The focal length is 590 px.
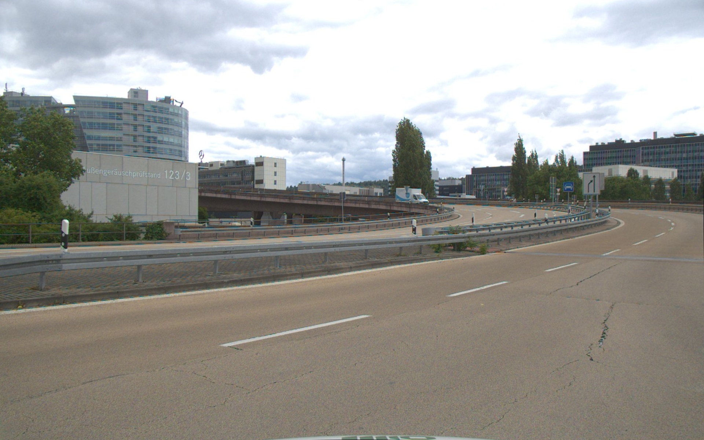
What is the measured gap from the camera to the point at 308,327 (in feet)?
27.1

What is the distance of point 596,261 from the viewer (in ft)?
63.5

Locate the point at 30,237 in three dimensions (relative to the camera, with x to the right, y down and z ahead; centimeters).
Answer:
(-1702, 107, 3079)

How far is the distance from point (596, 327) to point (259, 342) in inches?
194

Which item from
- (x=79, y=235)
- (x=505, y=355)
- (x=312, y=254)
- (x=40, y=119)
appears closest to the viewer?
(x=505, y=355)

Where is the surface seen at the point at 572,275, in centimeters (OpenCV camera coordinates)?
(549, 144, 1512)

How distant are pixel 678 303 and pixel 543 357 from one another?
585 cm

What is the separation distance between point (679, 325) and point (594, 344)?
2286 mm

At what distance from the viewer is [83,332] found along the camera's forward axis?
7.48 m

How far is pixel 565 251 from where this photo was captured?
904 inches

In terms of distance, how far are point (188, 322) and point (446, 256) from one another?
13.4m

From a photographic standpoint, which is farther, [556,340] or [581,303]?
[581,303]

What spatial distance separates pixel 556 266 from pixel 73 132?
56545mm

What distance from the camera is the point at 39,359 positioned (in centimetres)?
606

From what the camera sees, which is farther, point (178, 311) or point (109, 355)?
point (178, 311)

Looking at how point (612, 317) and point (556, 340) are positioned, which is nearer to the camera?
point (556, 340)

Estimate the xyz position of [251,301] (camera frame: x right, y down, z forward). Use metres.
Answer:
(-1.89, 1.45, 10.59)

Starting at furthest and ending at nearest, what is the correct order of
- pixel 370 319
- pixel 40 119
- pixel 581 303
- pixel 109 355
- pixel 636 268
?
pixel 40 119
pixel 636 268
pixel 581 303
pixel 370 319
pixel 109 355

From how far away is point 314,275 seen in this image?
1506cm

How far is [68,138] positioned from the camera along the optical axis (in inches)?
2352

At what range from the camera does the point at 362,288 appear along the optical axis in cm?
1280

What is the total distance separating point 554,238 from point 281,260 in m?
19.3

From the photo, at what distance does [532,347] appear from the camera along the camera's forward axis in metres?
7.21
